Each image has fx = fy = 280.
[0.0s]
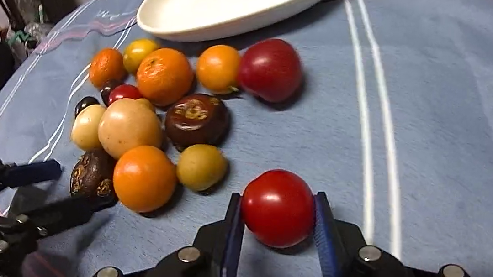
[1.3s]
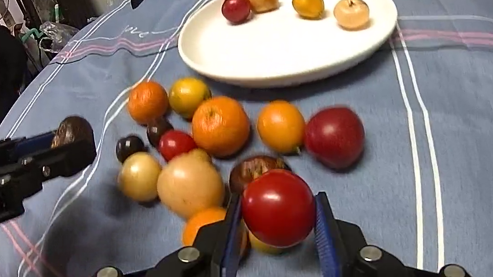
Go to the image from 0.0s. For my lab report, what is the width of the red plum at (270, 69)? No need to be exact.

43 mm

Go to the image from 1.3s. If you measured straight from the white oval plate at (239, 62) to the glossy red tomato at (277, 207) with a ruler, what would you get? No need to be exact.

223 mm

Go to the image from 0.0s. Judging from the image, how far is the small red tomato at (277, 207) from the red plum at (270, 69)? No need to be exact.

90 mm

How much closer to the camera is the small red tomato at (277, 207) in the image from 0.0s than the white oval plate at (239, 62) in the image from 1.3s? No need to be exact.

194 mm

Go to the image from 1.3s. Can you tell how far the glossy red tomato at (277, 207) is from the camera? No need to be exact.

103 mm

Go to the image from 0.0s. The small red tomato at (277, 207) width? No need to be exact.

29 mm

